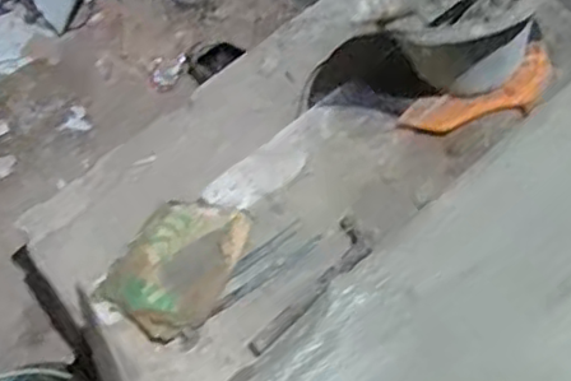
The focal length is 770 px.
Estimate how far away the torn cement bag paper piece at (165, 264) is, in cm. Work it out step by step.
Edge pixels: (243, 211), (147, 336)
Physical span: about 21.1 cm
Apparent span = sqrt((243 - 147)^2 + (336 - 211)^2) = 158 px
Depth = focal length * physical span / apparent span = 770 * 21.1 / 158 = 102.8 cm
